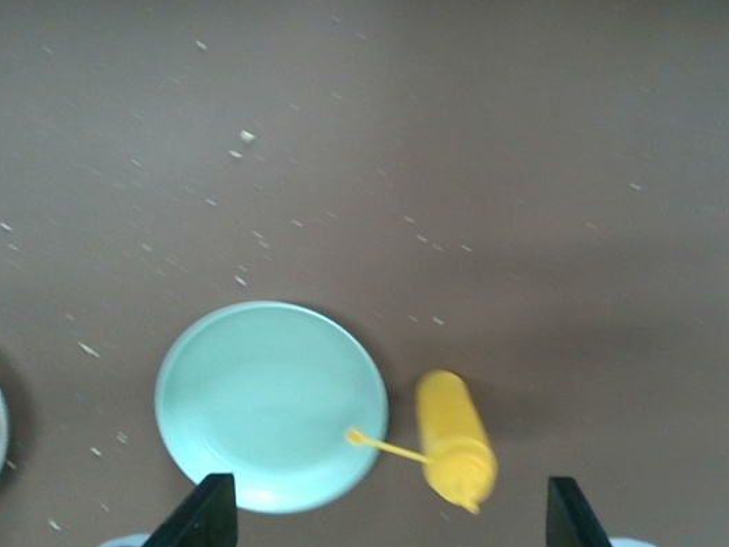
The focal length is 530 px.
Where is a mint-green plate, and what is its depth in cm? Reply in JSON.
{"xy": [266, 383], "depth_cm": 48.5}
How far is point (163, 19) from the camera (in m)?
0.420
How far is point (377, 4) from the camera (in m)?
0.430
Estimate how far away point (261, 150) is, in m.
0.446
